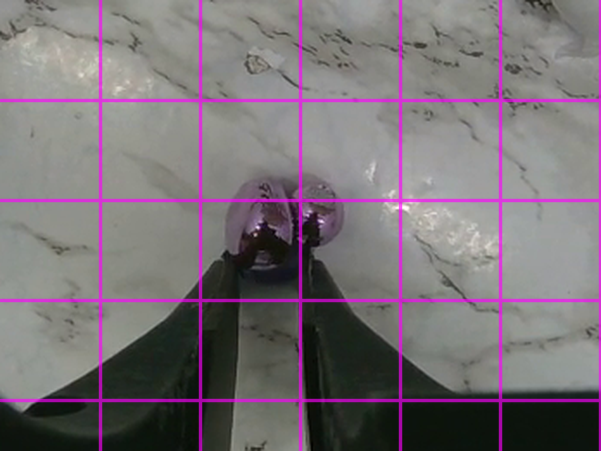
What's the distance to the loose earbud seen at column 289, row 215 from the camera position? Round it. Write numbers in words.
six inches

